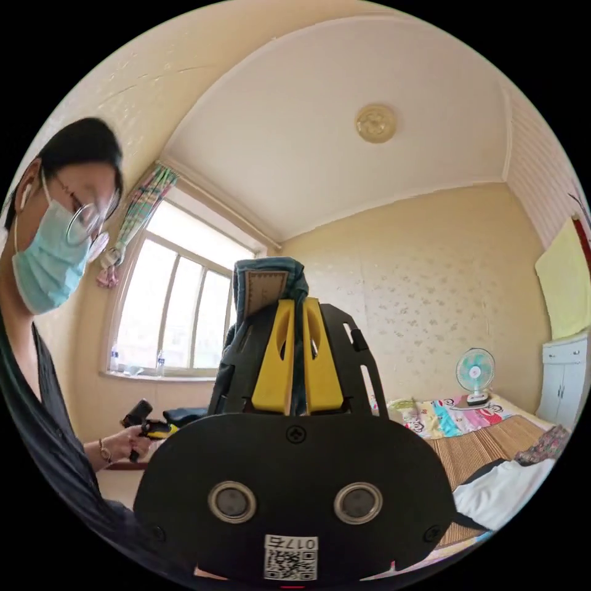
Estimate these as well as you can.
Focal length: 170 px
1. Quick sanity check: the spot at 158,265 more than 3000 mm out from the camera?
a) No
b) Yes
a
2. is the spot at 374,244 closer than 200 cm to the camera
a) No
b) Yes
a
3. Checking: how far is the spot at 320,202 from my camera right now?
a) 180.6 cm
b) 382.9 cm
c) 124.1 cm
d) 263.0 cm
d
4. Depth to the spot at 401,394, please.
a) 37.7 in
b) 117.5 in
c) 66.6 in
c
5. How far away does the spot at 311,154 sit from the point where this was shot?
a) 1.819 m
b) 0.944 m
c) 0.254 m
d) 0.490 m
a
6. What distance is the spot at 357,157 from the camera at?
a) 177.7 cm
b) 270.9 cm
a
